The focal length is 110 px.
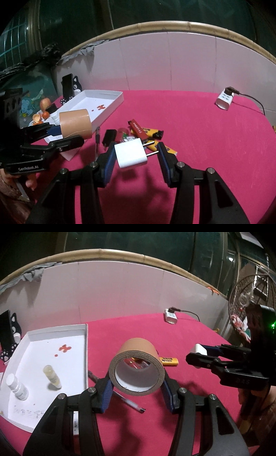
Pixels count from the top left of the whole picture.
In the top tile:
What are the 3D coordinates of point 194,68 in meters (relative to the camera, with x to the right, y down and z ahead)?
(0.229, -0.187, 0.342)

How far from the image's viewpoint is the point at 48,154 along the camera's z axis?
0.293 feet

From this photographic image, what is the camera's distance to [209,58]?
0.956 ft

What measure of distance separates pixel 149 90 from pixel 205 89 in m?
0.248

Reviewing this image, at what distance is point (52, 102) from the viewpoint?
0.578 m

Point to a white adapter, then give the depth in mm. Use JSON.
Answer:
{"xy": [224, 100], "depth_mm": 266}

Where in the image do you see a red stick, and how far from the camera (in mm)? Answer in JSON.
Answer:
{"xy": [138, 129], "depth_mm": 243}

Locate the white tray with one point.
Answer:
(110, 103)

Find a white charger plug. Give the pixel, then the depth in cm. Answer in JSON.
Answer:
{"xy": [130, 153], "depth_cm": 9.8}

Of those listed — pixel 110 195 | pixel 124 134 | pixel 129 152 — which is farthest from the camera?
pixel 124 134

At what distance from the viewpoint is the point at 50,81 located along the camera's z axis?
536mm

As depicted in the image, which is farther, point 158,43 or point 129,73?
point 129,73

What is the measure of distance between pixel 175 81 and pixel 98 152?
1.250 feet

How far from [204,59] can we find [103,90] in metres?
0.442

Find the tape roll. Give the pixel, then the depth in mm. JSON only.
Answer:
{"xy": [75, 123], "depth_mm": 134}

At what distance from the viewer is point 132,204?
0.437 ft

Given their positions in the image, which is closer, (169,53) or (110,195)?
(110,195)

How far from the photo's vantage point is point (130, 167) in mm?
99

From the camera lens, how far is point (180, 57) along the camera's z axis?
0.336 meters

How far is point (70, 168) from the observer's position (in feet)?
0.667

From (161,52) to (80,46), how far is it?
428 mm

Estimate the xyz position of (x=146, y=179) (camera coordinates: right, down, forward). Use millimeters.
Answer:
(19, 116, 171)
